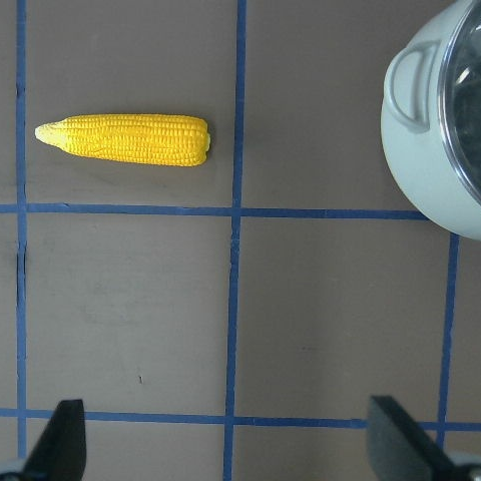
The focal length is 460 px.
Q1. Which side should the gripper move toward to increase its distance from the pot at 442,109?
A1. left

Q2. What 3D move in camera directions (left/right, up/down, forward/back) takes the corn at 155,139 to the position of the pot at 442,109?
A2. 9.2 inches right, 0.1 inches up and 3.8 inches back

